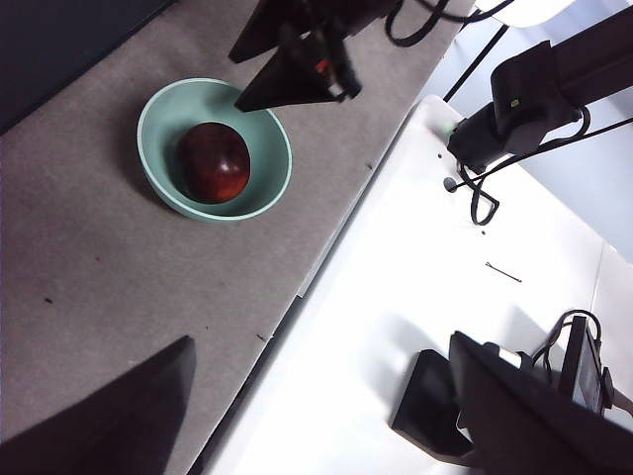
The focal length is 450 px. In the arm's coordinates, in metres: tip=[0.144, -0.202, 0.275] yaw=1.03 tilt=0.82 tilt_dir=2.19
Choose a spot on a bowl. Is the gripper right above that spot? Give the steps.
Bowl: at (188, 103)
Spot straight below the gripper: (194, 394)
Gap right in the image ≈ -0.033 m
Gap up in the image ≈ 0.228 m
Image right, in the arm's axes = (cos(yaw), sin(yaw)) = (cos(1.03), sin(1.03)) = (0.515, 0.857)
Image up, in the arm's axes = (-sin(yaw), cos(yaw)) = (-0.857, 0.515)
Move = gap right × image right + gap up × image up = -0.033 × (0.515, 0.857) + 0.228 × (-0.857, 0.515) = (-0.212, 0.089) m
New position = tip + move = (0.144, -0.202) + (-0.212, 0.089) = (-0.068, -0.113) m
Distance to move = √((-0.212)² + 0.089²) = 0.230 m
Lined up (within 0.02 m)? 0.230 ≥ 0.02, so no
